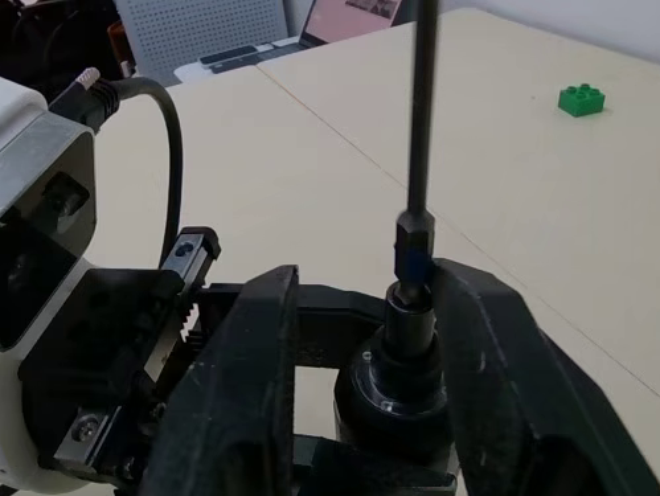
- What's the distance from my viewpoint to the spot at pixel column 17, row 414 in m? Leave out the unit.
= 0.123
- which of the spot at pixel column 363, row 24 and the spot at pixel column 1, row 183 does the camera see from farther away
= spot at pixel column 363, row 24
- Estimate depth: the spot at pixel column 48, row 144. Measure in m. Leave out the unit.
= 0.101
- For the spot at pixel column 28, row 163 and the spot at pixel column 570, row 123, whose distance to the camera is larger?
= spot at pixel column 570, row 123
